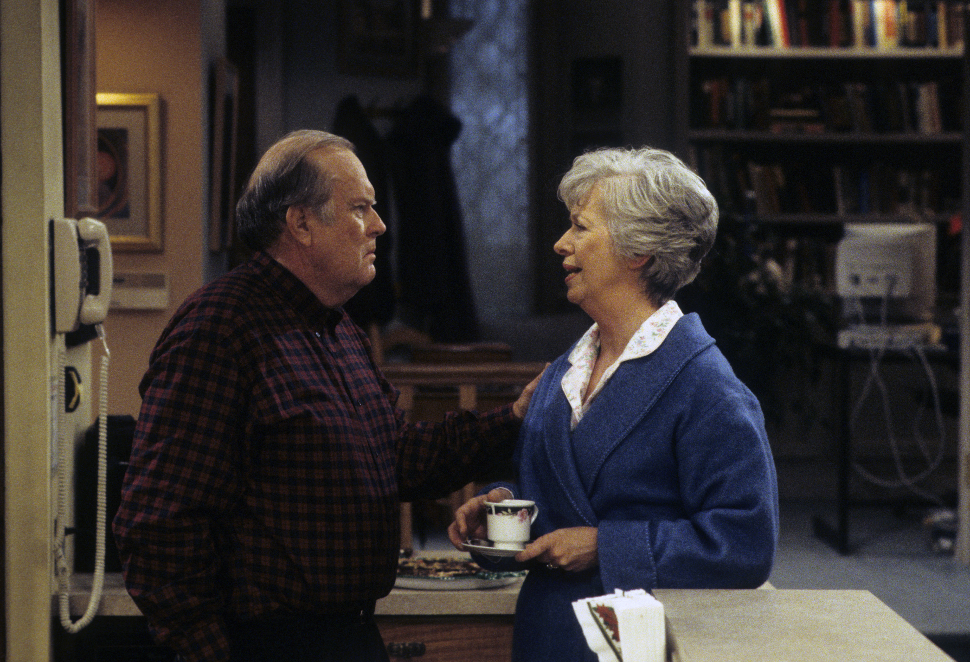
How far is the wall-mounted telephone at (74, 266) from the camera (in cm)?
404.3
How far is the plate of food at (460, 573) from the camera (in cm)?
428.5
